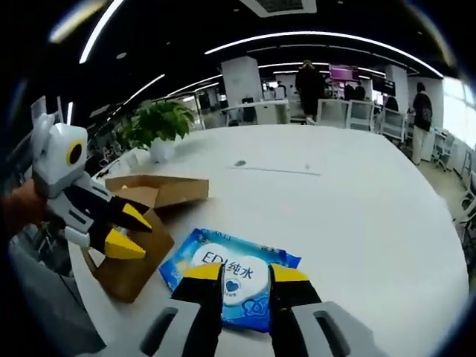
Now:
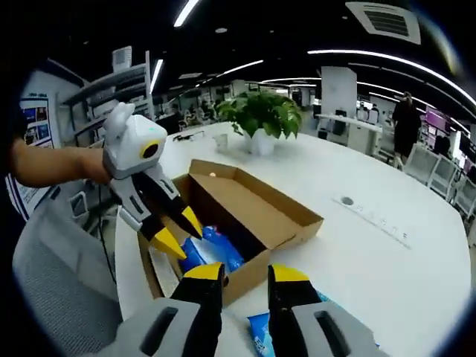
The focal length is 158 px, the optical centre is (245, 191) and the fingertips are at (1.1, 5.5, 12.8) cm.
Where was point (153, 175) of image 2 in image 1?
[84, 184]
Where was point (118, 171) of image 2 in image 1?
[51, 187]
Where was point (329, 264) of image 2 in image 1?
[225, 212]
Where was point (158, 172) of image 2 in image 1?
[87, 181]
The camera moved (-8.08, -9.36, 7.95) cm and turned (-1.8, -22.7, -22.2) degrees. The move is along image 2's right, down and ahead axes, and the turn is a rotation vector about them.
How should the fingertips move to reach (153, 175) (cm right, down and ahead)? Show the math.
Same point in image 1: (84, 184)
Lens distortion: too large to triangulate
Depth by eye ≈ 19.2 cm
Right of the camera ≈ -12.7 cm
Down from the camera ≈ -2.2 cm
Offset = (right, down, depth) - fingertips = (-12.7, -2.2, 19.2) - (1.1, 5.5, 12.8) = (-13.8, -7.7, 6.4) cm
Is that point where the fingertips would close? no
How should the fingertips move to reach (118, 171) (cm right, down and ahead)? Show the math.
Same point in image 1: (51, 187)
Lens distortion: too large to triangulate
Depth by eye ≈ 13.4 cm
Right of the camera ≈ -14.2 cm
Down from the camera ≈ -2.2 cm
Offset = (right, down, depth) - fingertips = (-14.2, -2.2, 13.4) - (1.1, 5.5, 12.8) = (-15.3, -7.7, 0.6) cm
Is that point where the fingertips would close? no
